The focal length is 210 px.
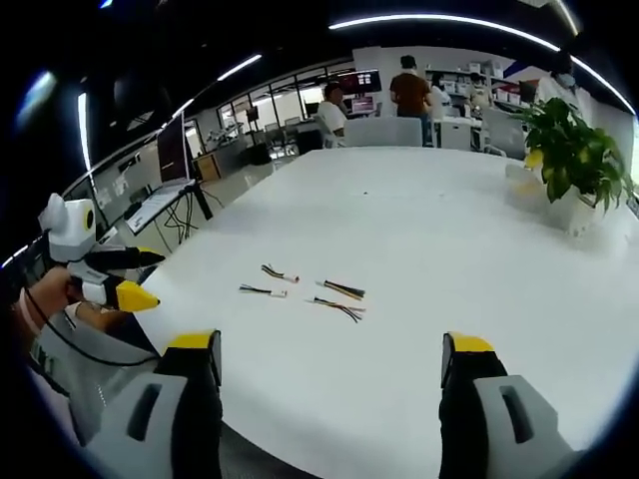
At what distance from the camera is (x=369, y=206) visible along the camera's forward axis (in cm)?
50.8

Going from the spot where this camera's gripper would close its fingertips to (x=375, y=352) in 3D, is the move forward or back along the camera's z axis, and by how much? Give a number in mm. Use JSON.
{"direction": "forward", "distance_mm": 98}

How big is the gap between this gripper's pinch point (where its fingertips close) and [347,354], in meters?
0.134

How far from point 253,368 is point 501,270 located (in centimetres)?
41.5

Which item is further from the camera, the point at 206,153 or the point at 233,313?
the point at 206,153

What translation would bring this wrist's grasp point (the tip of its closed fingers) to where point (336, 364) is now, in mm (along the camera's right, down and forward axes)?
(1, 93, 95)

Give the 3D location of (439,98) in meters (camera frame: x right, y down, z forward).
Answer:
(1.766, -2.252, 2.375)

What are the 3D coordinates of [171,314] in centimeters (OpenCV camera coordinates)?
(-31.9, 15.0, 32.4)

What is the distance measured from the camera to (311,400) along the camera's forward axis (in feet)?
0.619

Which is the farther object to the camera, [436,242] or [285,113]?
[285,113]

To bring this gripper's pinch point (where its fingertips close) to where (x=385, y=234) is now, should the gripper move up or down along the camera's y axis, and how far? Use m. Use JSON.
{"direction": "up", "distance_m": 0.071}

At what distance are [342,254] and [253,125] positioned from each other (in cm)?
603.4

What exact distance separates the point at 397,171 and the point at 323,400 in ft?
2.280

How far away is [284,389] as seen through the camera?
203mm

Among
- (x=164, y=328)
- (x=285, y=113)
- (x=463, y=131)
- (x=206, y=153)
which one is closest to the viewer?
(x=164, y=328)

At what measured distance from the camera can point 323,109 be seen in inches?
80.64

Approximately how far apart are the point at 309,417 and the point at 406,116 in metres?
2.717

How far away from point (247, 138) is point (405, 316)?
5.996m

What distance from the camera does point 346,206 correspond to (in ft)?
1.737

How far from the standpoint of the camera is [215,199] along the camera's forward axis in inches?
132.05

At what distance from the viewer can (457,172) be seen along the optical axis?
609 mm

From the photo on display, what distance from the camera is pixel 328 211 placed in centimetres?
52.4

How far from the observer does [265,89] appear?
4787mm

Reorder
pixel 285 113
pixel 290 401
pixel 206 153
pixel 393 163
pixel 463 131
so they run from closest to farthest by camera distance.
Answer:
pixel 290 401 → pixel 393 163 → pixel 463 131 → pixel 206 153 → pixel 285 113

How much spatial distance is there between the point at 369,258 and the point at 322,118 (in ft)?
7.458

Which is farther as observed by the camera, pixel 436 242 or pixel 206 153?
pixel 206 153

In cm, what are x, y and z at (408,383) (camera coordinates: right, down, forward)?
(9.1, 15.9, 18.3)
